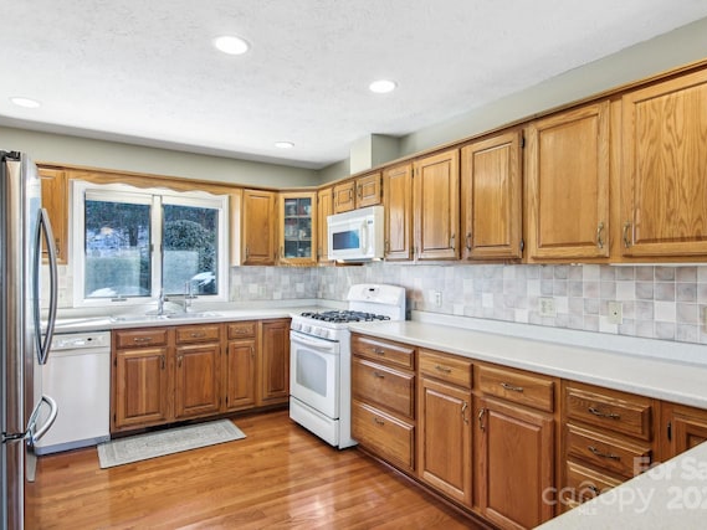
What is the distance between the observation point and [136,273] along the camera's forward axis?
407 centimetres

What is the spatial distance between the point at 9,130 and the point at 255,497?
3.33 m

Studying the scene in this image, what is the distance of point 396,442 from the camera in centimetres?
277

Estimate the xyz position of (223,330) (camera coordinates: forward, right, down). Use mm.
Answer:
(3848, -1134, 573)

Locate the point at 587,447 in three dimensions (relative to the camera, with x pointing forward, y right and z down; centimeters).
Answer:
(175, 95, 74)

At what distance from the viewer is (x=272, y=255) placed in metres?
4.46

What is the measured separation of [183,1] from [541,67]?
1.88 m

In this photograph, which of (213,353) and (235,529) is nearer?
(235,529)

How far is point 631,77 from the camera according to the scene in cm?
221

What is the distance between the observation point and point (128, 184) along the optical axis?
3.84 m

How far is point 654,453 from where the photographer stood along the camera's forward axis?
61.3 inches

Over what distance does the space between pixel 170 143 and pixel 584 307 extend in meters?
3.69

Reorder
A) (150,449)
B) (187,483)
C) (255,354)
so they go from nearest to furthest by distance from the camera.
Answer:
1. (187,483)
2. (150,449)
3. (255,354)

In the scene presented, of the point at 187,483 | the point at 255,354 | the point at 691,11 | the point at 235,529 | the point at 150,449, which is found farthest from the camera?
the point at 255,354

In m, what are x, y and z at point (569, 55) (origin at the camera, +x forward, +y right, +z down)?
(2.31, 1.16, -1.12)

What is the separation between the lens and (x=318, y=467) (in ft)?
9.69

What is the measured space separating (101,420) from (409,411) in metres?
2.34

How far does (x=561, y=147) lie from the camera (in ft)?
7.19

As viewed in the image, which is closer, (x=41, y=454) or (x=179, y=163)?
(x=41, y=454)

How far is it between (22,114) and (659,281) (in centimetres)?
430

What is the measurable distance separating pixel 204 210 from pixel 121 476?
2481 mm

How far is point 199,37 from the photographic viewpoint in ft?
7.20

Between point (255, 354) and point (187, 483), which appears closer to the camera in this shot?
point (187, 483)
